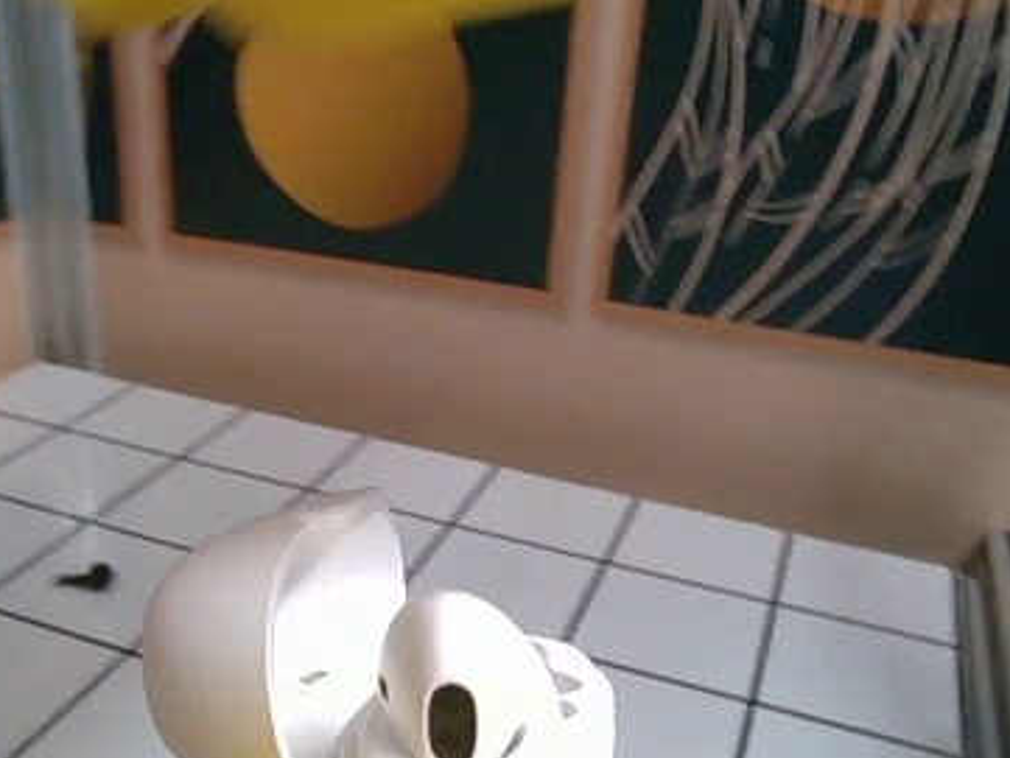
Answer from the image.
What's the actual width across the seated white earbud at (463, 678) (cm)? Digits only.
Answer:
1.2
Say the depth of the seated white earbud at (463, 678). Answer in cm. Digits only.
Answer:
8.1
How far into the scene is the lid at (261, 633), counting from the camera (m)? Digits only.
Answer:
0.080
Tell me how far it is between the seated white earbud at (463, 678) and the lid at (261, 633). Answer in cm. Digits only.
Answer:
1.5
